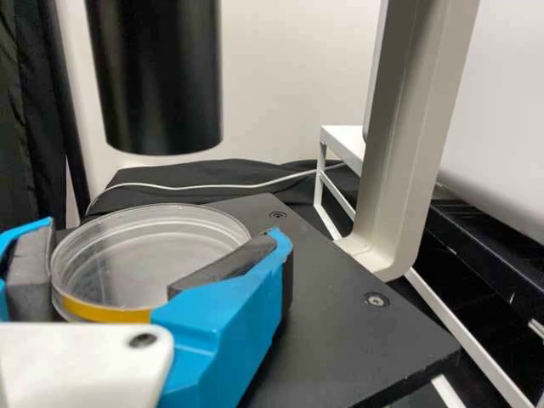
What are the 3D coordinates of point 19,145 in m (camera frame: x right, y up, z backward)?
(-0.423, 0.093, -0.650)

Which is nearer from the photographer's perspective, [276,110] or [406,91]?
[406,91]

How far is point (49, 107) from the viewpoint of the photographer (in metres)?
0.685

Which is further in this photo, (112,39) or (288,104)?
(288,104)

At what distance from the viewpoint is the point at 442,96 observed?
18.8 centimetres

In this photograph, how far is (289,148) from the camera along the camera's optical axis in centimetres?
85.5

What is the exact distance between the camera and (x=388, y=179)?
8.53 inches

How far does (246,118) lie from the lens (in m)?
0.806

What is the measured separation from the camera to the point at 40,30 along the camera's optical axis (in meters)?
0.636

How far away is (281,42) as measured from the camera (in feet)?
2.483

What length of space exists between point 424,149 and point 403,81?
0.036 metres

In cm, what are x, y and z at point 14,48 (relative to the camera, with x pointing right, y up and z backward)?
(-41.2, 24.6, -62.0)

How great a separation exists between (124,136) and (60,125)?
680 mm

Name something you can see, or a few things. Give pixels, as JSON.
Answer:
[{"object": "dish", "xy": [154, 259]}, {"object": "stage", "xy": [357, 332]}]

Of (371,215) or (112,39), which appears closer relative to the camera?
(112,39)

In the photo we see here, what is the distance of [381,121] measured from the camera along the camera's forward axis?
212mm

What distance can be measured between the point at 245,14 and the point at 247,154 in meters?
0.275

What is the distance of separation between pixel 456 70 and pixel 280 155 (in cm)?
68.0
